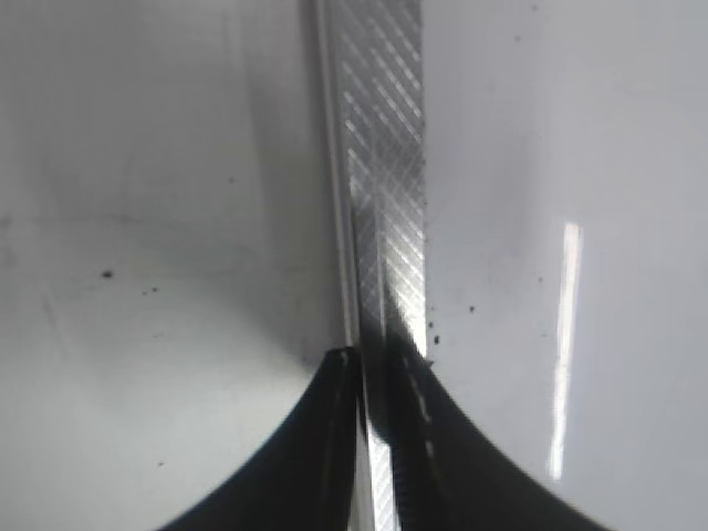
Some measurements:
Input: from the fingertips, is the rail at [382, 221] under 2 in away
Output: yes
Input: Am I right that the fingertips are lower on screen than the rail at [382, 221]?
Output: yes
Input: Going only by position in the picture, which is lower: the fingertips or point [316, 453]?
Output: point [316, 453]
